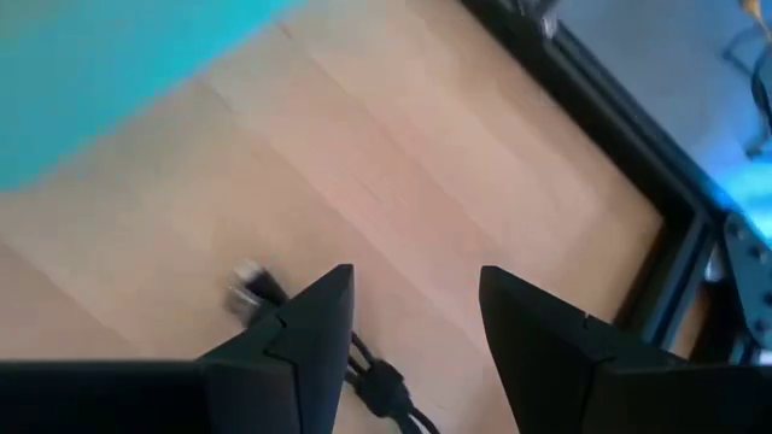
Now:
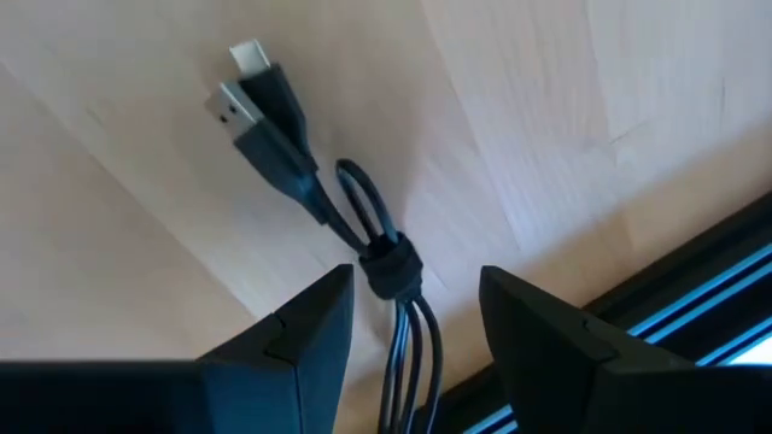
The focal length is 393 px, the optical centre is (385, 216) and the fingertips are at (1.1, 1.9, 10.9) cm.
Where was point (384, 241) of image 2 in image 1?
[370, 370]
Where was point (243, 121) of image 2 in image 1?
[249, 305]
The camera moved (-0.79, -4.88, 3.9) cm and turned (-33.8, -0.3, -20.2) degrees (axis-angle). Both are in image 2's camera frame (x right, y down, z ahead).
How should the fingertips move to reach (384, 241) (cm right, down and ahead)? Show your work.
Match in image 1: (370, 370)
Lens distortion: small
With the camera's turn undone = (370, 370) rotated by (33.8, 0.3, 20.2) degrees = (363, 121)
Parallax in y = 121 - 241 = -120 px
Pixels from centre = 121 - 216 = -95 px
Depth = (focal length · move down - pixels from centre · move ahead) / parallax = (393 · (-4.88) - (-95) · 3.9) / (-120) = (-1917.84 - (-370.5)) / (-120) = -1547.34 / (-120) = 12.9 cm
Right of the camera = (x - centre x) · depth / focal length = (384 - 385) · 12.9 / 393 = 0.0 cm
Down from the camera = (y - centre y) · depth / focal length = (241 - 216) · 12.9 / 393 = 0.8 cm
From the fingertips = (right, down, depth) - fingertips = (0.0, 0.8, 12.9) - (1.1, 1.9, 10.9) = (-1.1, -1.1, 2.0) cm
Between the fingers? no
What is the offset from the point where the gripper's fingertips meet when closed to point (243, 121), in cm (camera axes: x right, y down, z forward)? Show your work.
Match in image 1: (249, 305)
Lens distortion: small
With the camera's turn undone = (249, 305) rotated by (33.8, 0.3, 20.2) degrees = (260, 11)
Parallax in y = 11 - 121 = -110 px
Pixels from centre = 11 - 216 = -205 px
Depth = (focal length · move down - pixels from centre · move ahead) / parallax = (393 · (-4.88) - (-205) · 3.9) / (-110) = (-1917.84 - (-799.5)) / (-110) = -1118.34 / (-110) = 10.2 cm
Right of the camera = (x - centre x) · depth / focal length = (243 - 385) · 10.2 / 393 = -3.7 cm
Down from the camera = (y - centre y) · depth / focal length = (121 - 216) · 10.2 / 393 = -2.5 cm
From the fingertips = (right, down, depth) - fingertips = (-3.7, -2.5, 10.2) - (1.1, 1.9, 10.9) = (-4.8, -4.4, -0.7) cm
Between the fingers? no
